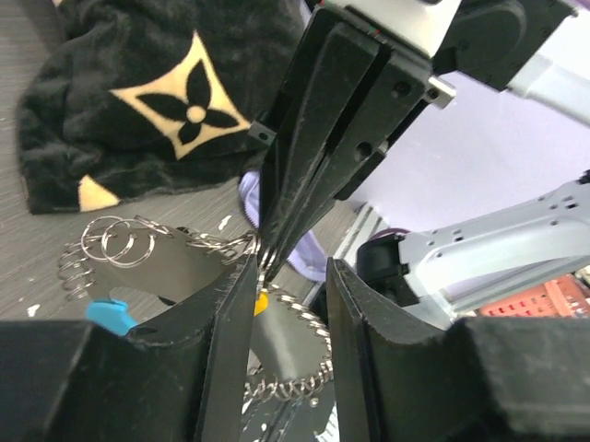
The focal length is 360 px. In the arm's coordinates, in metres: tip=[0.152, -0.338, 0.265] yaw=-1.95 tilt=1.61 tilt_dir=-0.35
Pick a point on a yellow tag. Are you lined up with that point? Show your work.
Yellow tag: pixel (263, 303)
Spot straight below the gripper: (106, 403)
Error right in the image ≈ 0.014 m
Error up in the image ≈ 0.005 m
Image right, in the arm's axes = (cos(yaw), sin(yaw)) = (cos(-1.95), sin(-1.95)) = (-0.370, -0.929)
Image up, in the arm's axes = (-sin(yaw), cos(yaw)) = (0.929, -0.370)
Move = error right × image right + error up × image up = 0.014 × (-0.370, -0.929) + 0.005 × (0.929, -0.370) = (-0.001, -0.015) m
Target = tip + move = (0.152, -0.338) + (-0.001, -0.015) = (0.151, -0.353) m
Length of the move = √((-0.001)² + (-0.015)²) = 0.015 m
Lined up (within 0.02 m)? 0.015 < 0.02, so yes
